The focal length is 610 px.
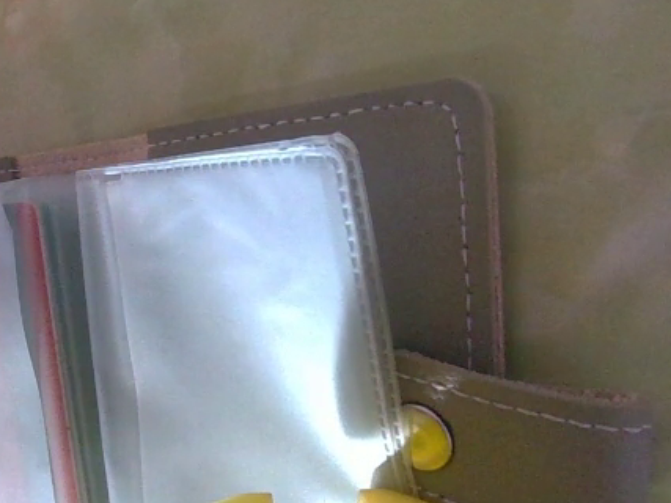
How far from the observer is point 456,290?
8.6cm

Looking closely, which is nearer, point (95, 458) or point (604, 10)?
point (604, 10)

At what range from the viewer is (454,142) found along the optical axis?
0.09 m

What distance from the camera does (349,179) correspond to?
0.09 m

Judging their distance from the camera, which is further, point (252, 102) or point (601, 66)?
point (252, 102)

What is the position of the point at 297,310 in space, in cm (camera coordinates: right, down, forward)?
(-0.6, 0.9, 9.0)

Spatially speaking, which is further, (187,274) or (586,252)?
(187,274)

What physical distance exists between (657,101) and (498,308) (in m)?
0.03

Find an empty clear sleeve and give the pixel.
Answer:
(241, 343)

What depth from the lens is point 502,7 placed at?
0.08 meters

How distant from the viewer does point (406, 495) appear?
8.6 cm

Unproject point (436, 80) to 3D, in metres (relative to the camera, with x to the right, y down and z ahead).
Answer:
(0.014, -0.024, 0.087)

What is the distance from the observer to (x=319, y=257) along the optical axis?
0.09 metres

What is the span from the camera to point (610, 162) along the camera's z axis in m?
0.08

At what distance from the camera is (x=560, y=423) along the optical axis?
0.07 m

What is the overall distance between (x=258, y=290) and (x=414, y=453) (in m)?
0.03

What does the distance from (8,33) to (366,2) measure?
0.281 ft

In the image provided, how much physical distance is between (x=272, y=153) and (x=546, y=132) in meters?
0.04
